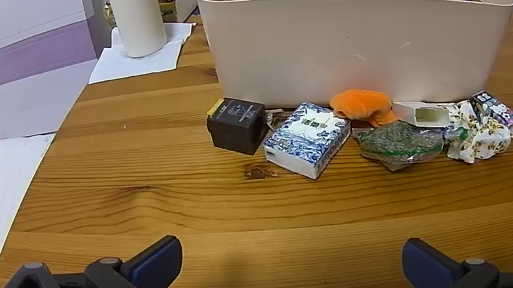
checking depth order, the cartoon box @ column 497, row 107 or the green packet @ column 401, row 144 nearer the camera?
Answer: The green packet
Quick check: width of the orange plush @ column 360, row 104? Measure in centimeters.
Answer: ~2.6 centimeters
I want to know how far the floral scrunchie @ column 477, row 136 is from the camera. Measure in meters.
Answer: ~0.264 meters
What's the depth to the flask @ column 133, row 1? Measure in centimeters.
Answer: ~38.3 centimeters
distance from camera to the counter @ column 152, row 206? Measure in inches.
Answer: ~10.2 inches
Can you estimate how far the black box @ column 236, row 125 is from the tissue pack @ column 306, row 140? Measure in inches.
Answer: ~2.2 inches
